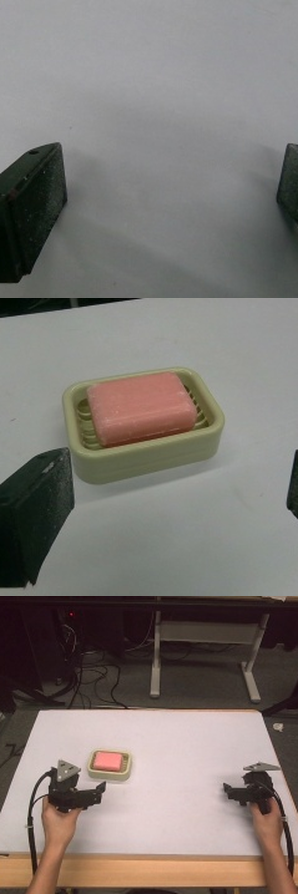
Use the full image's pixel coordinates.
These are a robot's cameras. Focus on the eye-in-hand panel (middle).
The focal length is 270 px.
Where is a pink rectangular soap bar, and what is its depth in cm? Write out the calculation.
Location: (142, 407)
Edge pixels: (92, 417), (191, 397)
Apparent size = sqrt((191 - 92)**2 + (417 - 397)**2) = 101 px
True size ~ 7.5 cm
Depth = focal length * true size / apparent size = 270 * 7.5 / 101 = 20.0 cm
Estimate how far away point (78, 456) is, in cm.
18.7
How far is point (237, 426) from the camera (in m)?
0.252
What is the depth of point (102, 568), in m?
0.171
